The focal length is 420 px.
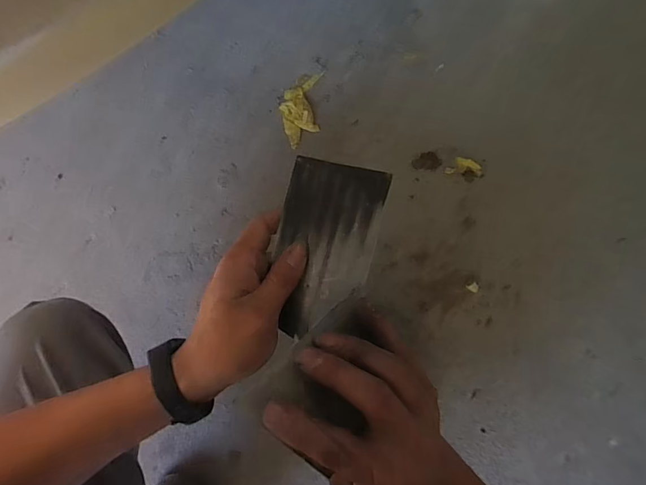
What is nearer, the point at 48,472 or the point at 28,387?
the point at 48,472

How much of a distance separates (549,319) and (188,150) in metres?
0.614

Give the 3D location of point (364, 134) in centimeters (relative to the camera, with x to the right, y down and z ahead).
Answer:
(6.4, -16.7, 64.7)

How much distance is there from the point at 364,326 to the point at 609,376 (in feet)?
1.858

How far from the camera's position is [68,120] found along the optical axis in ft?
2.105

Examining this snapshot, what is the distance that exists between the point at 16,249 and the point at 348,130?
1.790ft

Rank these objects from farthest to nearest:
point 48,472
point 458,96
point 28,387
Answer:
1. point 458,96
2. point 28,387
3. point 48,472

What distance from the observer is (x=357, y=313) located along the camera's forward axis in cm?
27.4

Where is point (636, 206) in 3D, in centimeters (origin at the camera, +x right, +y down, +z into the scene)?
(50.1, -5.8, 66.7)

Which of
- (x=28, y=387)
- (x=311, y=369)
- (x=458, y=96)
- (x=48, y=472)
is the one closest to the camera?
(x=311, y=369)

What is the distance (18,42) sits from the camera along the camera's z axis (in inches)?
9.32

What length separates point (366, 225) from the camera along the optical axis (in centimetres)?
30.7

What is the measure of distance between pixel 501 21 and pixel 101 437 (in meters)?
0.719

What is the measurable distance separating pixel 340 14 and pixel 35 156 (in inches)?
20.35

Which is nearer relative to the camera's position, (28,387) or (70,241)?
(28,387)

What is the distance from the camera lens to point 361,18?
25.15 inches

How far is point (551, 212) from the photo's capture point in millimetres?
642

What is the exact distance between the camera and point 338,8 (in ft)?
2.090

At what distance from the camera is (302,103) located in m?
0.638

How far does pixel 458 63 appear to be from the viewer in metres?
0.631

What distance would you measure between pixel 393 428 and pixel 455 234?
0.461 metres

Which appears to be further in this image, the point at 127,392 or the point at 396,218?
the point at 396,218

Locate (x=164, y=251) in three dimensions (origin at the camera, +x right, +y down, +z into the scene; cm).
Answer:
(-24.7, 1.4, 64.7)
